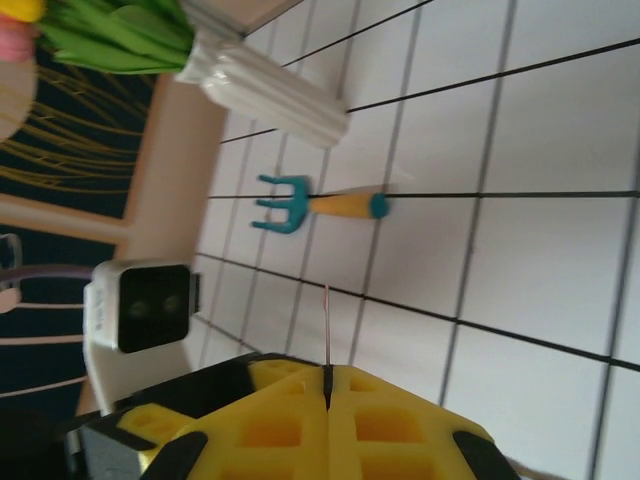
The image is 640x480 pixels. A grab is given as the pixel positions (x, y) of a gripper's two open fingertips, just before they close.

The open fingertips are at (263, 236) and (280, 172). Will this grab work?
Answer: Yes

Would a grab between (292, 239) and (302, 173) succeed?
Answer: No

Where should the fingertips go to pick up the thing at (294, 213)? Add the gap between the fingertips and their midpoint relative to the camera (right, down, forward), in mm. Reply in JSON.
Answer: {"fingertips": [[272, 238], [286, 172]], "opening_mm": 89, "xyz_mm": [-53, -51, 518]}

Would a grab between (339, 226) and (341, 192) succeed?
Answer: Yes

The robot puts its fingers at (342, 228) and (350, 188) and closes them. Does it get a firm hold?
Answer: Yes

